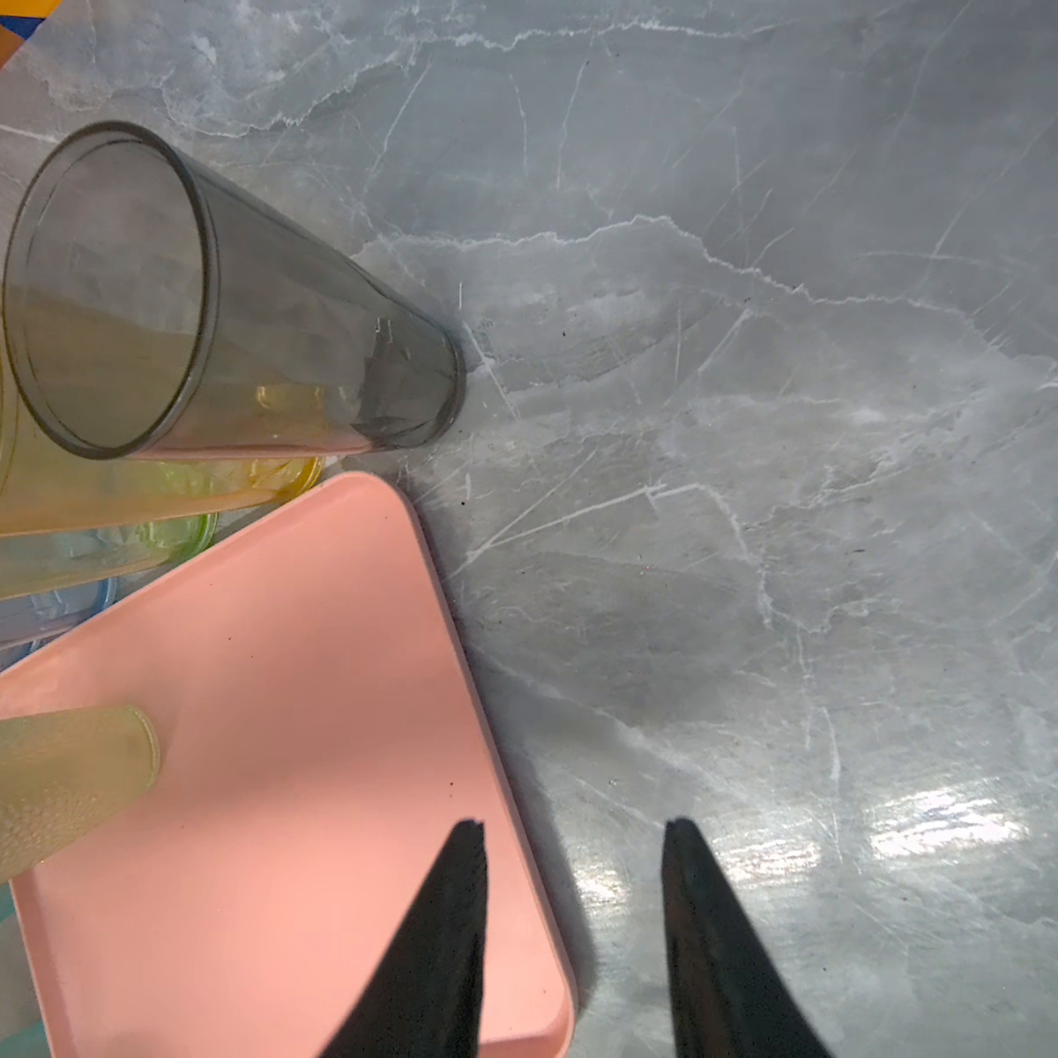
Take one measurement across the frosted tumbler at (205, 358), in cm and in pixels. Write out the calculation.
Actual size ≈ 7.5 cm
Endpoints: (145, 453), (291, 222)
Size in the image = √((291 - 145)² + (453 - 222)²) = 273 px
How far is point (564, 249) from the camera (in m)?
0.26
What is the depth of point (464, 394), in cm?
28.1
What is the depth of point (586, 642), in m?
0.26
